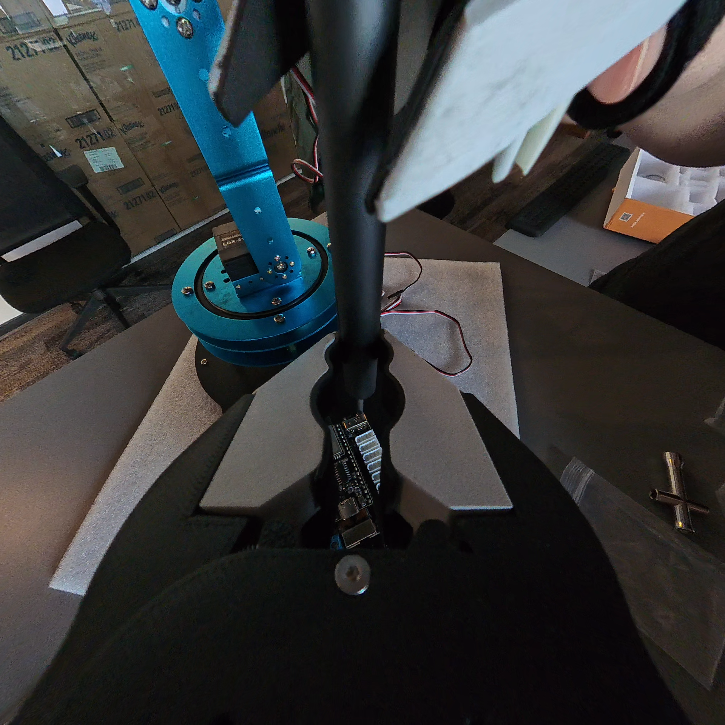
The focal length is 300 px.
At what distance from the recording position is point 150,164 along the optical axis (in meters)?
1.875

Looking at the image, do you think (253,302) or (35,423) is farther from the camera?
(35,423)

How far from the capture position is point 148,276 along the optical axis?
6.553ft

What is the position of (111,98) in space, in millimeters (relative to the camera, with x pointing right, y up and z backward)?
(-1322, 1392, -1605)

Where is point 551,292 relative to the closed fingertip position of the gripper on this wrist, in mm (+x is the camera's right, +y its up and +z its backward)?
(176, 50, -130)

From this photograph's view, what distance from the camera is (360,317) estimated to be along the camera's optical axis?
0.352ft

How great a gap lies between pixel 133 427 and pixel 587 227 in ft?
3.609

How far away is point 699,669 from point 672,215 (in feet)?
3.140

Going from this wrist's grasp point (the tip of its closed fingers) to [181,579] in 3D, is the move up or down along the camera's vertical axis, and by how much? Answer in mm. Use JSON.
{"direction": "down", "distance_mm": 52}

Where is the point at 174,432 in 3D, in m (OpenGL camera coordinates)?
(-0.142, -0.053, -0.230)

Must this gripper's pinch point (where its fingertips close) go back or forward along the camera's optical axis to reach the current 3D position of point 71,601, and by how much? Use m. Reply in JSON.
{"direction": "forward", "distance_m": 0.027}

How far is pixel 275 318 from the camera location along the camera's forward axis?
0.179m

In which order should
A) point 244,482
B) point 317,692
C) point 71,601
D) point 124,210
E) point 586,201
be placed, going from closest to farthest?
point 317,692
point 244,482
point 71,601
point 586,201
point 124,210

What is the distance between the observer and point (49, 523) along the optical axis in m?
0.204

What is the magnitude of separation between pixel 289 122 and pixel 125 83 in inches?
41.08

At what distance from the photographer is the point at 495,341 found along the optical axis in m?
0.255

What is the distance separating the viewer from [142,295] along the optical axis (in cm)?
189.3

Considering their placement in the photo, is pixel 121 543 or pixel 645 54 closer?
pixel 121 543

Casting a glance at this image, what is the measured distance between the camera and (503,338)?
10.09 inches

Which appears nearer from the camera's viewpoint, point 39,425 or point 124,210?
point 39,425

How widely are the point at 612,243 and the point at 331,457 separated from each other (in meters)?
1.050

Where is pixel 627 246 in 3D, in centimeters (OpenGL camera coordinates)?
(69.4, 30.4, -79.7)

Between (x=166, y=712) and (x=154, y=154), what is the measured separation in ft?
8.432

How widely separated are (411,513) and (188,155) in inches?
103.21

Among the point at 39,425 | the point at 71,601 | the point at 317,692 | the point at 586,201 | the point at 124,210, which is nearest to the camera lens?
the point at 317,692

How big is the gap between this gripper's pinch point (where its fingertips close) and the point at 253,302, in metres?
0.080

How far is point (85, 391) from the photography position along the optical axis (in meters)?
0.260
